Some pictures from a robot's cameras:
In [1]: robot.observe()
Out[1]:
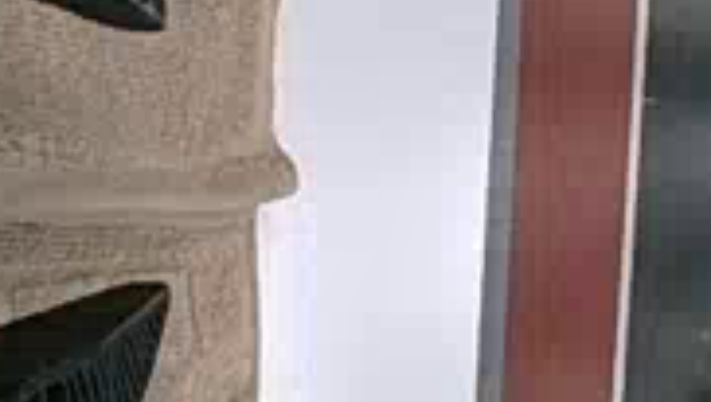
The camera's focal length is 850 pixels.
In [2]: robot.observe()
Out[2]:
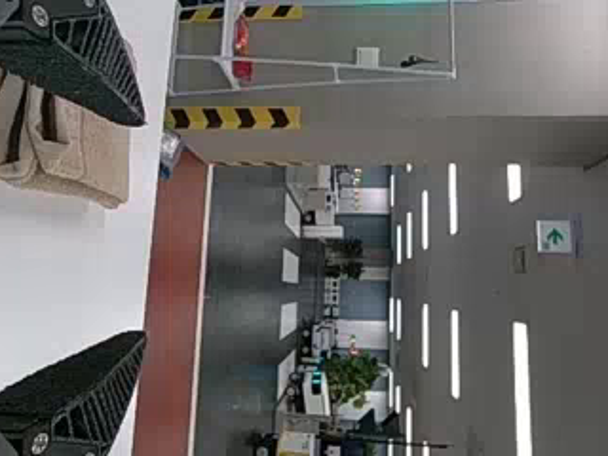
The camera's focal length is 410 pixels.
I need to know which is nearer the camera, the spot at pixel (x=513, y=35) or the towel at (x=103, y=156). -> towel at (x=103, y=156)
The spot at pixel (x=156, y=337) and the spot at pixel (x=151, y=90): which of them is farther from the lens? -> spot at pixel (x=156, y=337)
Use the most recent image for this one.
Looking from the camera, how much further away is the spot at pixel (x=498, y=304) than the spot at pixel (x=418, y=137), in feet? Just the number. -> 6.6
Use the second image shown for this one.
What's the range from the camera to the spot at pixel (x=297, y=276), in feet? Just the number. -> 27.6
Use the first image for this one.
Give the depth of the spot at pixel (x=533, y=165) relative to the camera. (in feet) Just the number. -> 7.9
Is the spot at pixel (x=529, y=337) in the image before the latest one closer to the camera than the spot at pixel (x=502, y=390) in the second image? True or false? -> True
